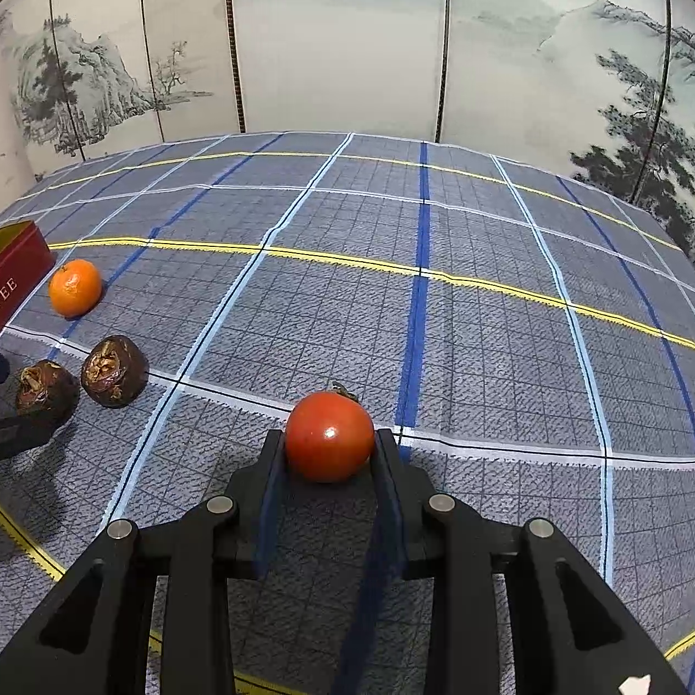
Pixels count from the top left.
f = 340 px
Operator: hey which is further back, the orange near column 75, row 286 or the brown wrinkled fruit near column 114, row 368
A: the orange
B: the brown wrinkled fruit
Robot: A
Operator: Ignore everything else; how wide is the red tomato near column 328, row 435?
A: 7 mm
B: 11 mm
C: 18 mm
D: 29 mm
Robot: D
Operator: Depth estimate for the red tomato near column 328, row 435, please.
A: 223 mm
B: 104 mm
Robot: B
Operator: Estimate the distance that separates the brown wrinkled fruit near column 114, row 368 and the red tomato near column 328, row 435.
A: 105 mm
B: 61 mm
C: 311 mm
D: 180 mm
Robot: A
